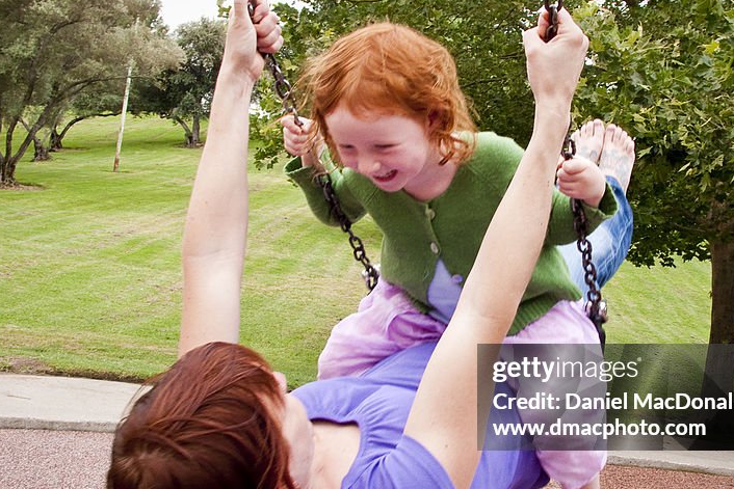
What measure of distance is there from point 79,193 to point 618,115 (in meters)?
18.8

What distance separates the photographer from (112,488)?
1180 mm

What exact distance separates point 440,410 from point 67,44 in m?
21.1

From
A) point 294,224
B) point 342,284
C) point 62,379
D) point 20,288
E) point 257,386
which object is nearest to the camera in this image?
point 257,386

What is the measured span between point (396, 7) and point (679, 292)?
505 inches

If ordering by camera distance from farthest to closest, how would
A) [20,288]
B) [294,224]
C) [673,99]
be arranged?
[294,224] → [20,288] → [673,99]

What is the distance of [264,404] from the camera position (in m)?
1.20

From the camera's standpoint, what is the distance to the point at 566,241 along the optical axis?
1.73 m

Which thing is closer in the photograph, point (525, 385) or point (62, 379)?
point (525, 385)

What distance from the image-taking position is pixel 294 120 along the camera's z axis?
1.90 metres

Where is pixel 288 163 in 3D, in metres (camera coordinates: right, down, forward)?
(-0.17, -0.18, 2.02)

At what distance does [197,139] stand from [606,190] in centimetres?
3536

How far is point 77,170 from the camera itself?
88.5 feet

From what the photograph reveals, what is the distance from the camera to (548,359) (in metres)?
1.71

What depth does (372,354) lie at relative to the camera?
6.00ft

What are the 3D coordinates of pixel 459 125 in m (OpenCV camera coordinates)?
(0.17, -0.22, 1.69)

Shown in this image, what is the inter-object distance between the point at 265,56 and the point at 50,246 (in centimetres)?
1438

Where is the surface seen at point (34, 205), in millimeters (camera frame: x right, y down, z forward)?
(-7033, -832, 19407)

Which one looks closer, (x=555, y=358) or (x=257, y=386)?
(x=257, y=386)

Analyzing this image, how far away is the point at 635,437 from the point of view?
6.54 metres

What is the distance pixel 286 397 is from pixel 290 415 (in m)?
0.03

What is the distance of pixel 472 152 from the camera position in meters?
1.71

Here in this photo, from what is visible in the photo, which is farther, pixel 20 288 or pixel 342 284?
pixel 342 284
